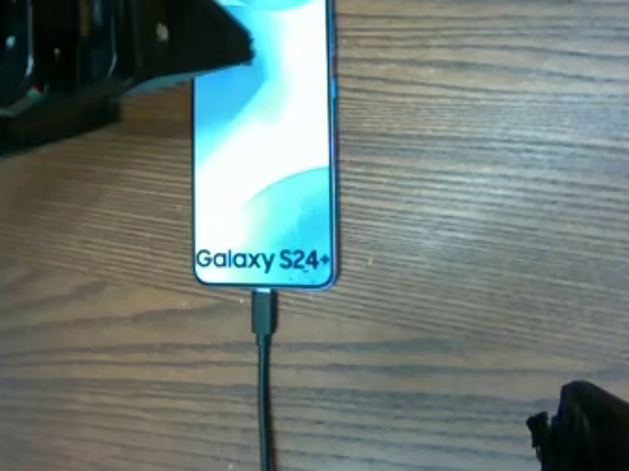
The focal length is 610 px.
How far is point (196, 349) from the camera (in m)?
0.31
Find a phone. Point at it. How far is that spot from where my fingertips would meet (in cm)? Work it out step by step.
Where the fingertips would meet: at (263, 411), depth ≈ 9.5 cm
Phone: at (263, 105), depth ≈ 30.2 cm
Forward = object depth − fingertip depth = 30.2 − 9.5 = 20.7 cm
Right of the fingertips ≈ 0.0 cm
Down from the fingertips ≈ -7.7 cm
Total distance = √(forward² + right² + down²) = √(20.7² + 0.0² + (-7.7)²) = 22.1 cm
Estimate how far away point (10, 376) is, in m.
0.36
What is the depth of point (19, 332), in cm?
35.7
